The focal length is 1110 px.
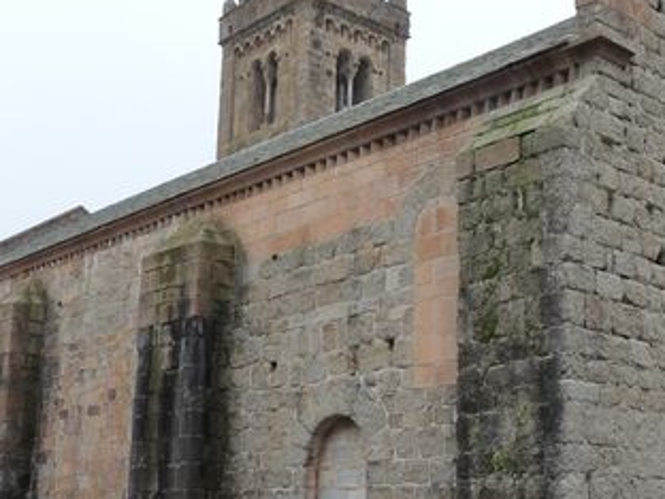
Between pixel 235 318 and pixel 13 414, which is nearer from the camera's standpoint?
pixel 235 318

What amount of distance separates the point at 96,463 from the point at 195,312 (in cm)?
398

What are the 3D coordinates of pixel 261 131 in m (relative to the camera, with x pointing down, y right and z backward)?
(-4.48, -2.67, -42.77)

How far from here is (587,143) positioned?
11037mm

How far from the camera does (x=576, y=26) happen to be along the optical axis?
11.8 m

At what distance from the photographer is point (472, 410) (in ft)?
35.7

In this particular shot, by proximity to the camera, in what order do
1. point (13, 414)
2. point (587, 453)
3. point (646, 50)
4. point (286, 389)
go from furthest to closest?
point (13, 414), point (286, 389), point (646, 50), point (587, 453)

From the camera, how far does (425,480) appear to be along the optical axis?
12010mm

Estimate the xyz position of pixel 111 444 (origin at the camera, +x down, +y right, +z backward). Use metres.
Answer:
(3.12, -3.50, -17.94)

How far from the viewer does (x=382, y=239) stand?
13531 mm

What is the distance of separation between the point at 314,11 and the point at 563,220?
1298 inches

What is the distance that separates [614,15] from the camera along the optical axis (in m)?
11.8

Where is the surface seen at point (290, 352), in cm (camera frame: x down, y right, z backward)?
(136, -54, -1456)

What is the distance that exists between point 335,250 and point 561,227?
4238mm

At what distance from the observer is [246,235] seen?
16102mm

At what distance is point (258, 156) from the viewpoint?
16.5 m

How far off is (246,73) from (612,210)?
34.6 m

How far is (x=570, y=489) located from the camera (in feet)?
32.6

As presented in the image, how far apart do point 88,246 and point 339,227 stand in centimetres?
709

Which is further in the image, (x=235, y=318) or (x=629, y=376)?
(x=235, y=318)

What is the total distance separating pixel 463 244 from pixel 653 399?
8.30 ft

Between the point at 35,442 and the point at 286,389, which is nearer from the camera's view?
the point at 286,389

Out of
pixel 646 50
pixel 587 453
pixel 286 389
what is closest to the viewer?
pixel 587 453
